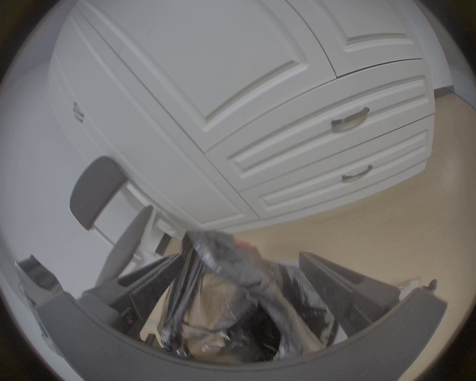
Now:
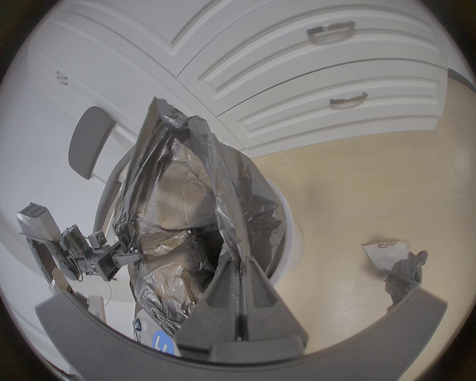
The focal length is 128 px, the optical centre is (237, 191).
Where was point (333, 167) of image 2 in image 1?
[347, 232]
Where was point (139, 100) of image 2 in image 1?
[159, 166]
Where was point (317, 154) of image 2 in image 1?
[330, 221]
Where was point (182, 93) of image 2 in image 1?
[207, 168]
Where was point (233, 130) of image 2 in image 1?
[253, 204]
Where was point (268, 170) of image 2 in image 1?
[285, 239]
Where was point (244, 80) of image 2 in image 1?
[271, 164]
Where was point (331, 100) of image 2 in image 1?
[343, 176]
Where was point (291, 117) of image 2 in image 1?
[308, 192]
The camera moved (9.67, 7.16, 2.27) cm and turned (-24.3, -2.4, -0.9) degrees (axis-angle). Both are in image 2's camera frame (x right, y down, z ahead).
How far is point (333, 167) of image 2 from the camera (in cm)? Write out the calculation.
In image 1: (347, 232)
Lens distortion: too large to triangulate
Estimated depth ≈ 35.3 cm
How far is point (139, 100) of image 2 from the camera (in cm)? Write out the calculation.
In image 1: (159, 166)
Lens distortion: too large to triangulate
Estimated depth ≈ 34.9 cm
